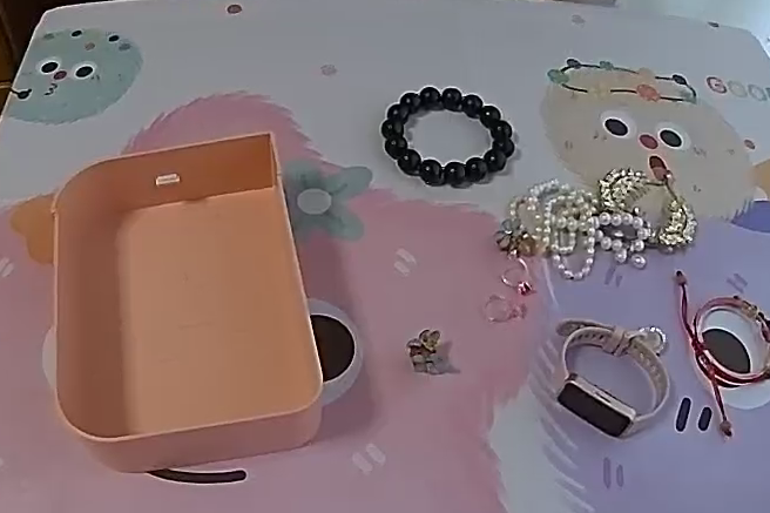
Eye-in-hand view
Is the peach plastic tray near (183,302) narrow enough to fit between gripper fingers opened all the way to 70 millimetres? Nope
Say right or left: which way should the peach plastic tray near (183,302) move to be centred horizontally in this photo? Right
